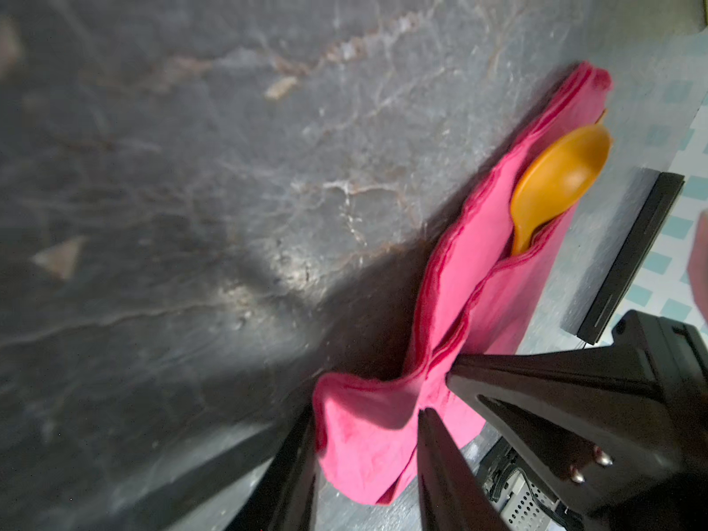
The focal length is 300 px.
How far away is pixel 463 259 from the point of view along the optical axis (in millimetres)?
113

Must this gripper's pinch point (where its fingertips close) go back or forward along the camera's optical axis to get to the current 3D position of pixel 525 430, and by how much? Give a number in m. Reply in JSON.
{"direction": "forward", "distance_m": 0.048}

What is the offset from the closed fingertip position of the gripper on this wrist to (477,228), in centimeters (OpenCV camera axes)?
(4.4, -6.1, 1.5)

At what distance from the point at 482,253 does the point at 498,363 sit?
0.053 metres

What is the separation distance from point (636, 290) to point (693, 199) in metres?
0.156

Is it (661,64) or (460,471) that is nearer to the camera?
(460,471)

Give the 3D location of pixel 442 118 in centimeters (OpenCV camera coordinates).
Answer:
(2.5, -3.9, 8.1)

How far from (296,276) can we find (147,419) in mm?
40

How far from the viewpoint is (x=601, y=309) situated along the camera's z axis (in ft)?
1.399

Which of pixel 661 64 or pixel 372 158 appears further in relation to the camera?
pixel 661 64

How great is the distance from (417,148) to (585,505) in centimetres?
16.6

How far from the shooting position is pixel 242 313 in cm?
6.7

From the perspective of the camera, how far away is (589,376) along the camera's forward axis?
12.2 centimetres

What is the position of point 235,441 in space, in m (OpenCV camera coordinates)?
(-0.031, 0.044, 0.082)

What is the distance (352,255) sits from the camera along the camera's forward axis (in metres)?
0.081

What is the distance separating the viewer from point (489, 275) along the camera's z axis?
13.3 cm

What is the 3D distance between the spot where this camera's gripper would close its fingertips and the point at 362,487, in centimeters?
5.3

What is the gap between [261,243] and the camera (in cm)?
6.3

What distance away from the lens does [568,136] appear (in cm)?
10.6

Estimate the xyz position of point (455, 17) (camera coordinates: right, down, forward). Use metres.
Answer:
(0.025, -0.057, 0.070)

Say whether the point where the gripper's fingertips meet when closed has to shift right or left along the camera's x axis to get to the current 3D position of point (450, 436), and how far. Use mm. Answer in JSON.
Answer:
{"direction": "right", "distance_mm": 22}

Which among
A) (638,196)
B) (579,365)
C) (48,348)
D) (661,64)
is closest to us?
(48,348)

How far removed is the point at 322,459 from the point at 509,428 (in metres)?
0.099

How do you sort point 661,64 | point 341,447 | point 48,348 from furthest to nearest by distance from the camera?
point 661,64
point 341,447
point 48,348

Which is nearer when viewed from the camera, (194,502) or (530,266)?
(194,502)

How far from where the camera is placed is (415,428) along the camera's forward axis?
0.140 metres

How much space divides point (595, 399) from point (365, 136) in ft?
0.426
